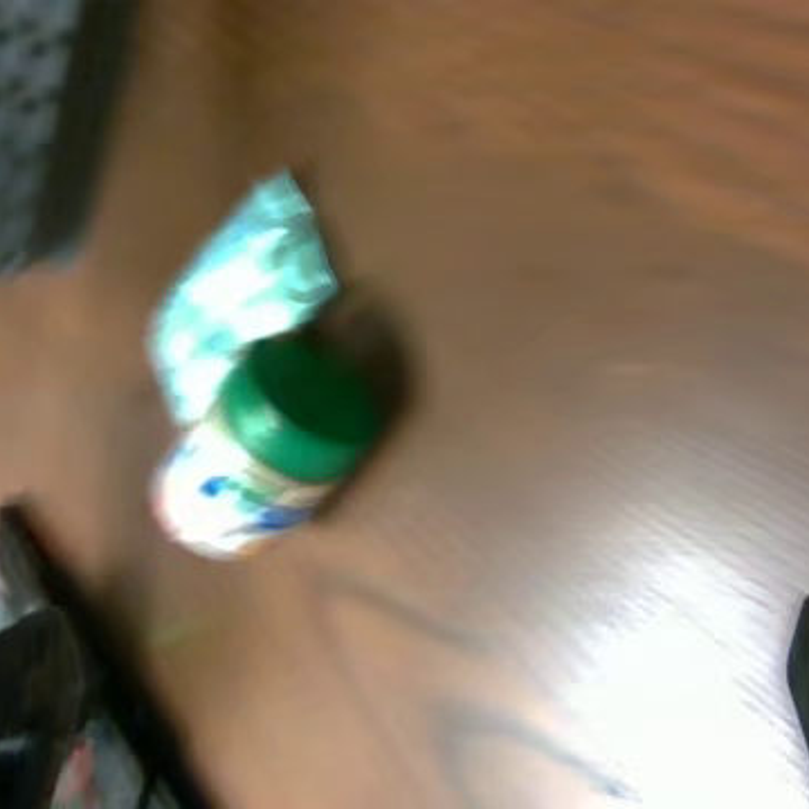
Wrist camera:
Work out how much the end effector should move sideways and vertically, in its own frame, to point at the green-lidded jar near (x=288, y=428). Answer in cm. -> left 5.4; down 6.0
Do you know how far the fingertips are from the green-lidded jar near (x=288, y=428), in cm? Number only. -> 20.6
